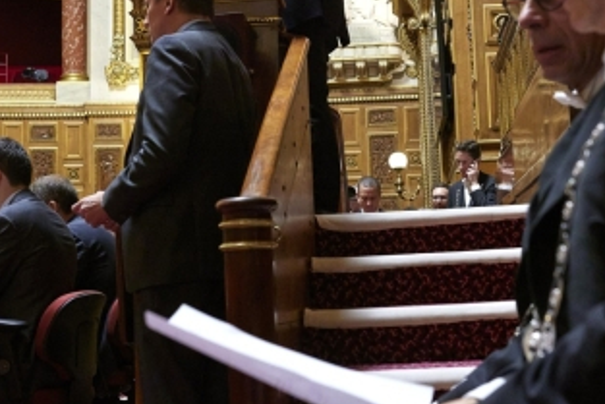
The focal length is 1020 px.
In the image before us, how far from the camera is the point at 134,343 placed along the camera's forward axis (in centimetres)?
307

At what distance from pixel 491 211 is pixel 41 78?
49.3 feet

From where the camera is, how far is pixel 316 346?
3139 millimetres

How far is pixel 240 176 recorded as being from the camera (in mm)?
3012

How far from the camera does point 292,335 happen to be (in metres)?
2.93

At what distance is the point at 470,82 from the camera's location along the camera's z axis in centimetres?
742

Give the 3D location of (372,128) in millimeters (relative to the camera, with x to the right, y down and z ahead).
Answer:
(1061, -1119, 15399)

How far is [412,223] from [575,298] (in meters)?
2.53

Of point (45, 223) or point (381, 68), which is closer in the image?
point (45, 223)

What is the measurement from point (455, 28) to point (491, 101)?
0.74 meters

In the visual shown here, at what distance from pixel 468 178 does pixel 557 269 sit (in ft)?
17.5

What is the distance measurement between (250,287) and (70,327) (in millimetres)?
1417

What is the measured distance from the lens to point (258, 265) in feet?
8.15

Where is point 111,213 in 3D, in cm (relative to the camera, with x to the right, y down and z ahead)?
(-53, 3, 283)

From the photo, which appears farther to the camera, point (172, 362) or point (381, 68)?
point (381, 68)

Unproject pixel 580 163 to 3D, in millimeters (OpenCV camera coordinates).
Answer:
(299, -41, 1076)

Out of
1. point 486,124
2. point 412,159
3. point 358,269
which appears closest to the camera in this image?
point 358,269

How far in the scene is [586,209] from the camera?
3.34ft

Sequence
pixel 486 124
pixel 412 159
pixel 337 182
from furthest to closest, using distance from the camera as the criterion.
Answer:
pixel 412 159, pixel 486 124, pixel 337 182

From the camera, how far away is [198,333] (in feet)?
3.69

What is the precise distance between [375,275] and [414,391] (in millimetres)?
2241

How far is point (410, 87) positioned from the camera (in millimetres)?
15292

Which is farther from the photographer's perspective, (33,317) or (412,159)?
(412,159)
